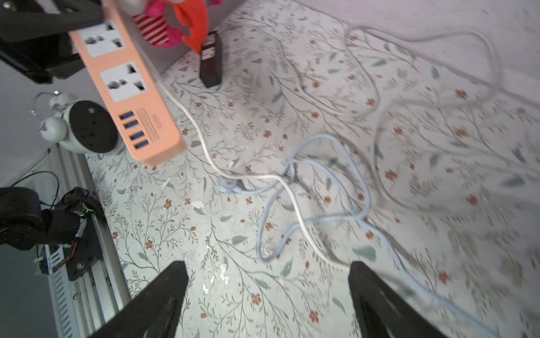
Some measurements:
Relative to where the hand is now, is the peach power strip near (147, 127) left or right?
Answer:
Looks like left.
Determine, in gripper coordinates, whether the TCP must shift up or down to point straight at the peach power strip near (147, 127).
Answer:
Go up.
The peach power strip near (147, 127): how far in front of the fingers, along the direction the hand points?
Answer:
The peach power strip near (147, 127): 0.118 metres.
